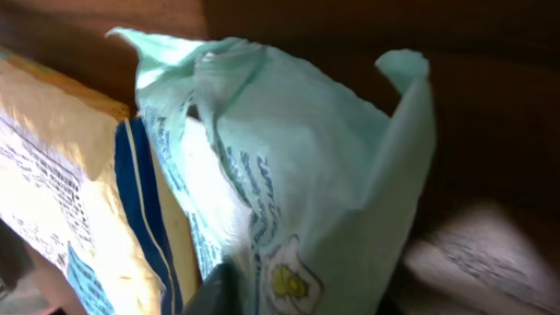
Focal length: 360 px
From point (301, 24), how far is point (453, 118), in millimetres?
36
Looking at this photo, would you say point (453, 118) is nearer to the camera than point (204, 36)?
Yes.
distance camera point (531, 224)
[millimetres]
62
